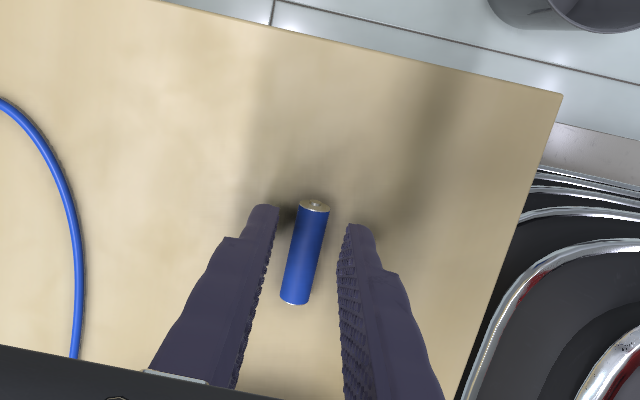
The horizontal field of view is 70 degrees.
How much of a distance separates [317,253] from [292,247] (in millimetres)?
12

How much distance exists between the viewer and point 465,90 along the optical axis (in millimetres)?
202

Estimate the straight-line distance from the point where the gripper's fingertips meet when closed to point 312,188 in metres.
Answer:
0.02

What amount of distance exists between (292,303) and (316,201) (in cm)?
5.0

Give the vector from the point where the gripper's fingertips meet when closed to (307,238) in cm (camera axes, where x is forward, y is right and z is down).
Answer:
(0.0, 0.0, 0.0)

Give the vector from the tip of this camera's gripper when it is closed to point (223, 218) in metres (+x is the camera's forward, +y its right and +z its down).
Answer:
(0.012, -0.041, -0.009)

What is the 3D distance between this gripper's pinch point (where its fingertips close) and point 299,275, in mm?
18

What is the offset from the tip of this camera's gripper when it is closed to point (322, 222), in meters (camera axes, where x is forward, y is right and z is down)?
(-0.001, 0.006, -0.007)

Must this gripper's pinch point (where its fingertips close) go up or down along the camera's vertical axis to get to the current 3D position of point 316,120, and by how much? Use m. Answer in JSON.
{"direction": "up", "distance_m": 0.053}

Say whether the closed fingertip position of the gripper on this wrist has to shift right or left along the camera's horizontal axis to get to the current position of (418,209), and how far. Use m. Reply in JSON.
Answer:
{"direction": "right", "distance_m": 0.052}

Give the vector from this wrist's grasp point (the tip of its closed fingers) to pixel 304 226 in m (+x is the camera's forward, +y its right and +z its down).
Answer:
(-0.001, -0.002, -0.006)

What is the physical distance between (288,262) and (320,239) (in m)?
0.02

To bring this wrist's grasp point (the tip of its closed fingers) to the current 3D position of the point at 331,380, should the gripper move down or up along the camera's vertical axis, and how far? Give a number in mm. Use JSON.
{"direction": "down", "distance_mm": 78}

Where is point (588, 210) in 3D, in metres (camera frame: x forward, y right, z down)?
(0.474, 0.276, 0.011)

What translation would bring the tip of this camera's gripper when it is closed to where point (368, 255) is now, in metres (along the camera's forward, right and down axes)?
(-0.037, 0.023, 0.003)

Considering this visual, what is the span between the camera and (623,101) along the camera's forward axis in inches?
36.90

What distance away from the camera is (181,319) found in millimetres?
108

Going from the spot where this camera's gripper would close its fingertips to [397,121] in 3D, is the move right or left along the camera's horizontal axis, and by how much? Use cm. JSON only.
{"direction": "right", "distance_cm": 4.0}

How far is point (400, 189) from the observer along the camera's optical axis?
0.21m

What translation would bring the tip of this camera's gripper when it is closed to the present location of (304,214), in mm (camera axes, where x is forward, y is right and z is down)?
(-2, -2, -11)
